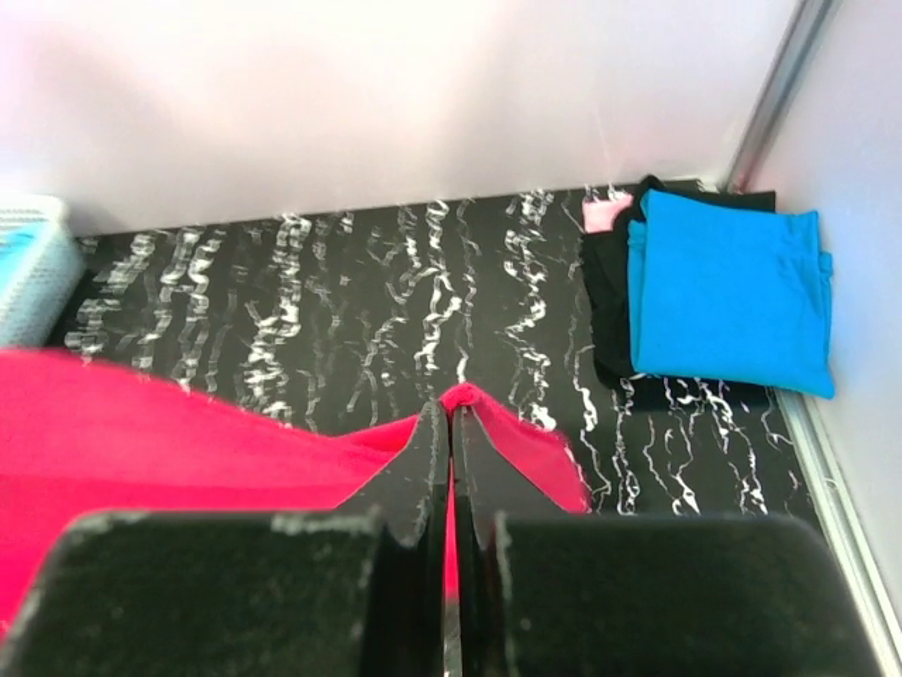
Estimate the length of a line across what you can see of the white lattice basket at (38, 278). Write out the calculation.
Physical size ≈ 20.3 cm
Opposite edges: (41, 196), (41, 343)
Size in the image = 343 - 196 = 147 px
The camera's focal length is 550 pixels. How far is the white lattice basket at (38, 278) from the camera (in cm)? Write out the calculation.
Depth = focal length * physical size / size in the image = 550 * 20.3 / 147 = 76.0 cm
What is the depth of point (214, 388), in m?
0.687
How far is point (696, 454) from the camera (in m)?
0.581
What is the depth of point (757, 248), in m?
0.617
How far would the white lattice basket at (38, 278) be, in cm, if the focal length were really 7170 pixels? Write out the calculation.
Depth = focal length * physical size / size in the image = 7170 * 20.3 / 147 = 990.1 cm
